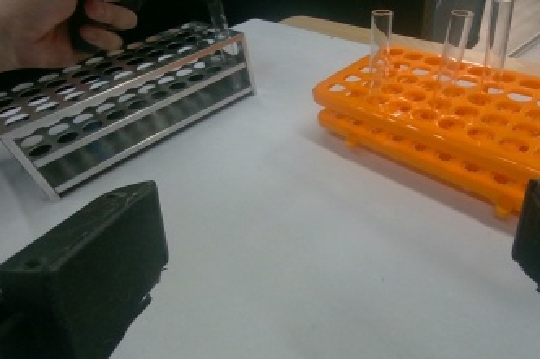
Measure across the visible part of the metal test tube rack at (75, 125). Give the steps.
True size ≈ 24.1 cm
Edges: (11, 152), (248, 63)
Size in the image = √((248 - 11)² + (152 - 63)²) = 253 px
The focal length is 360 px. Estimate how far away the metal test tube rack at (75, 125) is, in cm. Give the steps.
Distance = focal length · true size / size in the image = 360 · 24.1 / 253 = 34.3 cm
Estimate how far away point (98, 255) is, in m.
0.06
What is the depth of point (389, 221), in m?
0.26
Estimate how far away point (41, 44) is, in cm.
29.3
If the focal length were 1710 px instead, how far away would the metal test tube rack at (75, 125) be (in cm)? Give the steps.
Distance = focal length · true size / size in the image = 1710 · 24.1 / 253 = 162.9 cm
